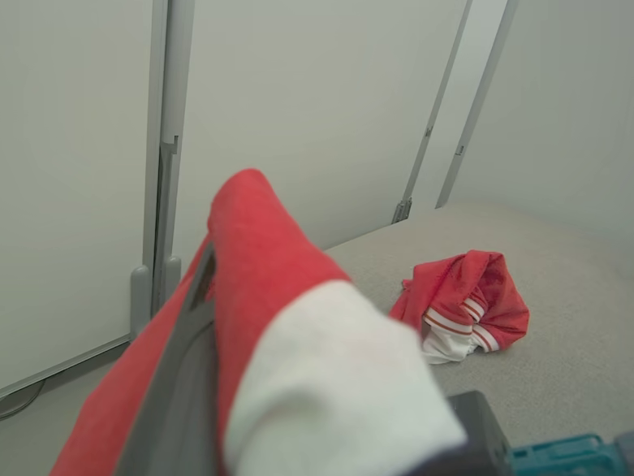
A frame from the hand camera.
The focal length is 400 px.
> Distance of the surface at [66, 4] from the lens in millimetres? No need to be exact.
~458 mm
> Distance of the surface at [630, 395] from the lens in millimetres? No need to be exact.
~518 mm
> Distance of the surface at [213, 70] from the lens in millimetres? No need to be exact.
~681 mm
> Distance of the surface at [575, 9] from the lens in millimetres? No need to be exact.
~1126 mm
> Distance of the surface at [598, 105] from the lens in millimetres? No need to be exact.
~1144 mm
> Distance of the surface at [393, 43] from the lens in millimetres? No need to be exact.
~1064 mm
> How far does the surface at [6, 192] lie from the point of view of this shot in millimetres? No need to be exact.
~489 mm
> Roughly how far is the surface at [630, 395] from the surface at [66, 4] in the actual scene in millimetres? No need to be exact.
~848 mm
